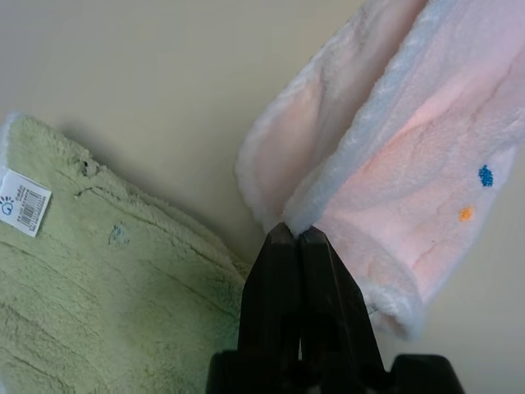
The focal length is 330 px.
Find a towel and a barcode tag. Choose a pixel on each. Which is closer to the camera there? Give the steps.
Towel: pixel (385, 148), depth ≈ 13.3 cm
Barcode tag: pixel (25, 199), depth ≈ 15.8 cm
Depths: 13.3 < 15.8
Closer to the camera: towel
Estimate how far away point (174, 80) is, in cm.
19.7
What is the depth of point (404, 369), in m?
0.059
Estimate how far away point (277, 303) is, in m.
0.072
